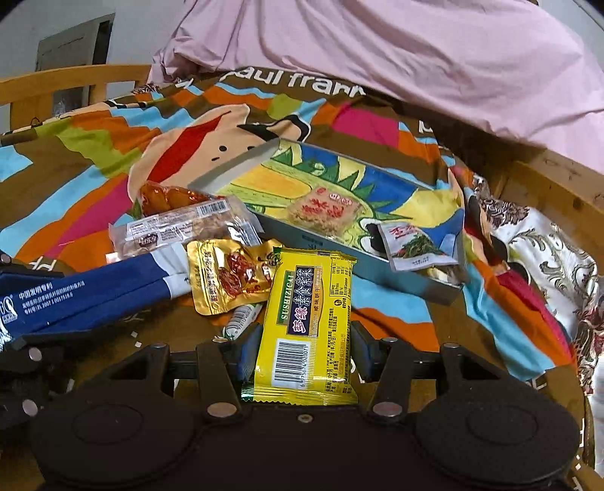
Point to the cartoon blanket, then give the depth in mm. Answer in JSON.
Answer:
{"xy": [94, 178], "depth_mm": 293}

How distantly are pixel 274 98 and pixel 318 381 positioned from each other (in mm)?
594

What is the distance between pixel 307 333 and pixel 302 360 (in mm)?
13

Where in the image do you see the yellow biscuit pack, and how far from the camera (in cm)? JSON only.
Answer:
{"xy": [308, 321], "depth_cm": 13.2}

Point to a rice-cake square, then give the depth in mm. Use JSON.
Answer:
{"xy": [325, 210], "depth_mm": 346}

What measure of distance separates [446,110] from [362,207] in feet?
1.345

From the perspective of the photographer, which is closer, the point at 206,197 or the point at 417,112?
the point at 206,197

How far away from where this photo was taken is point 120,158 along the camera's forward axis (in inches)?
13.38

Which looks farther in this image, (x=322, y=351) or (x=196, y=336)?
(x=196, y=336)

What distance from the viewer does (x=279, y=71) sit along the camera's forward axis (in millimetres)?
606

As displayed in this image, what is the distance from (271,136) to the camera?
498 mm

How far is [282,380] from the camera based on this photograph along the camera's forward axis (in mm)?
113

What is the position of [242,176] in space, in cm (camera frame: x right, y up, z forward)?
(-10.1, 13.4, 42.9)

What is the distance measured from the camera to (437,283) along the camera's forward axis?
0.255 metres

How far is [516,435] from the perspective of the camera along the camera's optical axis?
3.8cm

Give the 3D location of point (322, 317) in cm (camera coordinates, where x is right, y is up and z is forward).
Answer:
(0.8, -2.7, 13.4)

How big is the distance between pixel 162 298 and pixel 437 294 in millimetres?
247

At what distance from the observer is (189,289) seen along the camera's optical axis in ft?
0.671

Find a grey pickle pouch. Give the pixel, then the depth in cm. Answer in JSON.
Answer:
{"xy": [415, 246], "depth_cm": 27.2}

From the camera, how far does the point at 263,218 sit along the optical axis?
0.300 meters

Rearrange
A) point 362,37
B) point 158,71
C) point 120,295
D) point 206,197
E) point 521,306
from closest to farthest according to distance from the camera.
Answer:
point 120,295
point 521,306
point 206,197
point 362,37
point 158,71
